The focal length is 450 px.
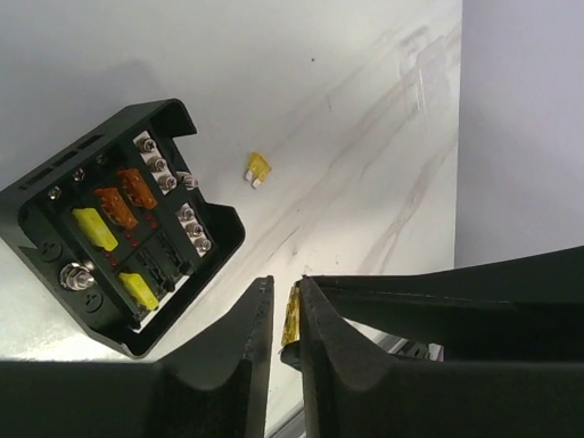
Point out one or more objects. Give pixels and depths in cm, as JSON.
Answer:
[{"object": "fuse box", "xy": [115, 226], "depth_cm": 18.6}]

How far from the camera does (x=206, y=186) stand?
0.26 m

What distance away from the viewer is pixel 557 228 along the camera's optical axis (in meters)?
0.64

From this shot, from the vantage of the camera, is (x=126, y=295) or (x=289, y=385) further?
(x=289, y=385)

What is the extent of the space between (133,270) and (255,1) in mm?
187

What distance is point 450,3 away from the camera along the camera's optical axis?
1.873 ft

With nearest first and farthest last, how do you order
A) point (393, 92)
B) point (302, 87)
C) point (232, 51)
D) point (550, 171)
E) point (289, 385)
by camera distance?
point (232, 51)
point (302, 87)
point (289, 385)
point (393, 92)
point (550, 171)

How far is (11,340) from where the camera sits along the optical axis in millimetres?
180

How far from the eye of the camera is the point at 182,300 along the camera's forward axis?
0.701 ft

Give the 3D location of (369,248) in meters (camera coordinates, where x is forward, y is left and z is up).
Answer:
(0.443, -0.077, -0.029)

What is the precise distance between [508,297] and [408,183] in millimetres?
379

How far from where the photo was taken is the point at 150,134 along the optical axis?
0.20 meters

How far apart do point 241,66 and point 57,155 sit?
5.14 inches

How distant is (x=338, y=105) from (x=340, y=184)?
0.07 metres

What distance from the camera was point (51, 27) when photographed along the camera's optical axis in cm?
18.3

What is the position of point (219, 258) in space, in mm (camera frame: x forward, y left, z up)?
(234, 38, -21)

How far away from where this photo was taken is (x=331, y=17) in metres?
0.35

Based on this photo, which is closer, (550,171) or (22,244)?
(22,244)
